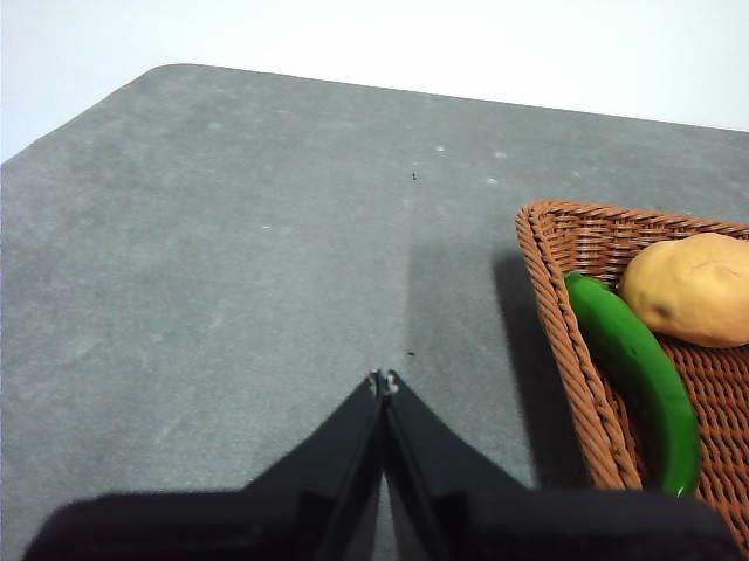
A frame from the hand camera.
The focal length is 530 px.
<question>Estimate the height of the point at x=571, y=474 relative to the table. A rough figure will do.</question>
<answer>0 cm</answer>
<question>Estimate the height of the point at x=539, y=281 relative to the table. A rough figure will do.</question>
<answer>6 cm</answer>
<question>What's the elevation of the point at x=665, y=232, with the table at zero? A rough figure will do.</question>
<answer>5 cm</answer>
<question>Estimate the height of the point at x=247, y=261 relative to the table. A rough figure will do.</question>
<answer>0 cm</answer>
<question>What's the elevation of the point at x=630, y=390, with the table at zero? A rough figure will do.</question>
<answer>2 cm</answer>
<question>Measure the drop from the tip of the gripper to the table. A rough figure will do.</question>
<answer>12 cm</answer>
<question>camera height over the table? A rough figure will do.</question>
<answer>21 cm</answer>
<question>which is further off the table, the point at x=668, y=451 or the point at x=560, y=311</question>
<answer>the point at x=560, y=311</answer>
